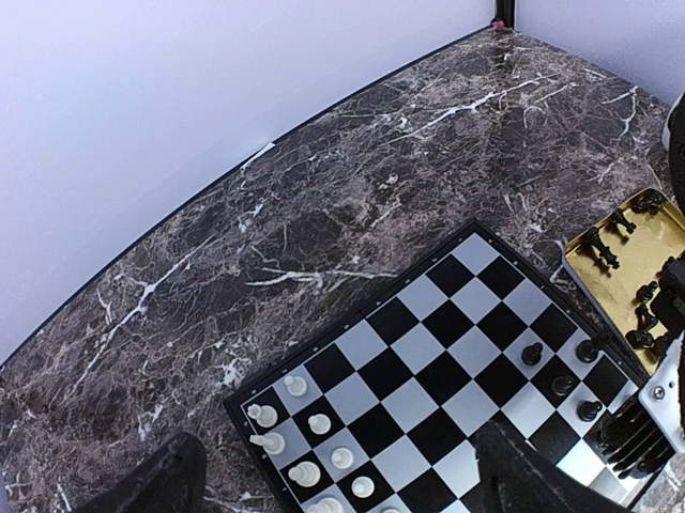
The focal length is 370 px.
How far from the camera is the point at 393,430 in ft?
0.806

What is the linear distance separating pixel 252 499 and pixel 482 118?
49.0cm

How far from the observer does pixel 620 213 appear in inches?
11.37

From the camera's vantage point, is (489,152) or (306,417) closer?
(306,417)

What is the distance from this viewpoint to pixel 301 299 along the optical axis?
0.343 metres

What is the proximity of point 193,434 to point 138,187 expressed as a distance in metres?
0.315

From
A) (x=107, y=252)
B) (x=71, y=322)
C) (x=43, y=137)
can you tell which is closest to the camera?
(x=43, y=137)

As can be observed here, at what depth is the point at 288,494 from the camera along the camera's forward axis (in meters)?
0.235

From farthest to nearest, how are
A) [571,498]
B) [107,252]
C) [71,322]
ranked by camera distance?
[107,252] > [71,322] > [571,498]

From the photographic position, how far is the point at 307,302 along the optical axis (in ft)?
1.115

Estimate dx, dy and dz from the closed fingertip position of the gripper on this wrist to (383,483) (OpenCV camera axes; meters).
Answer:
(0.033, 0.106, 0.133)

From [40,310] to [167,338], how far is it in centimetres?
27.4

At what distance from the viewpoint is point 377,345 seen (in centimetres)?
28.5

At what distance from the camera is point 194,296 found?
14.75 inches

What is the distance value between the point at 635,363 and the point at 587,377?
0.049 meters

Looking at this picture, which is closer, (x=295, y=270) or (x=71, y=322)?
(x=295, y=270)

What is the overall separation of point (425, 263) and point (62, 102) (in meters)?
0.420

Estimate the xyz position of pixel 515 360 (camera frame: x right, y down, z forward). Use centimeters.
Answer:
(13.9, 7.9, 24.9)

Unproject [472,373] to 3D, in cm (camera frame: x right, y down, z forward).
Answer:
(10.5, 8.7, 25.4)

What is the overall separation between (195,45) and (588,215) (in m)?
0.475

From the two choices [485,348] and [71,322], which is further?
[71,322]

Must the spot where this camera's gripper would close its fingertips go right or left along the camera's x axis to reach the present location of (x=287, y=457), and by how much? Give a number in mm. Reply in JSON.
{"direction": "left", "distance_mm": 37}

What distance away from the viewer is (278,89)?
18.35 inches

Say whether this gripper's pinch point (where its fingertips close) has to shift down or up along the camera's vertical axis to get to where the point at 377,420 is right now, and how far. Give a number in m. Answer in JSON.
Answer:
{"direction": "down", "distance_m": 0.066}

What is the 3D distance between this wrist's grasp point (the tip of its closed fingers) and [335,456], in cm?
17.5

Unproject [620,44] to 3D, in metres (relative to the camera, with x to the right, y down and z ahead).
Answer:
(0.508, -0.378, 0.432)

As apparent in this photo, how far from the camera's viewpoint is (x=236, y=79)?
42.0 centimetres
